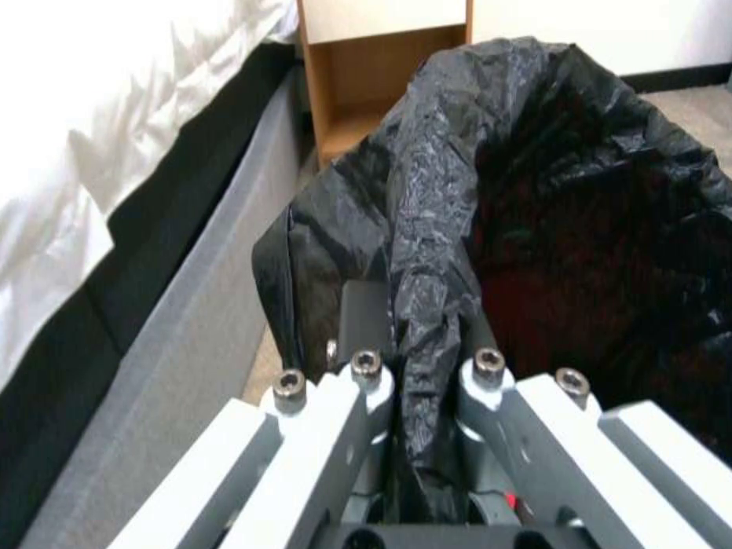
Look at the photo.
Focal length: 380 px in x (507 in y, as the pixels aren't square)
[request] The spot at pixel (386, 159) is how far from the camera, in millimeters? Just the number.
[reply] 145
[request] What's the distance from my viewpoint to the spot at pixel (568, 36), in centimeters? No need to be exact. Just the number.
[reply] 115
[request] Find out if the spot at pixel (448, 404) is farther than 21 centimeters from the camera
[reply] No
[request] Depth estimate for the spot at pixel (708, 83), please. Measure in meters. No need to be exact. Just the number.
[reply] 1.18
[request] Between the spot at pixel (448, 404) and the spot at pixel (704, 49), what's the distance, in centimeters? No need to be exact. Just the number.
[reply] 154
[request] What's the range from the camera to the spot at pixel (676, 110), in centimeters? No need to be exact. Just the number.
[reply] 112
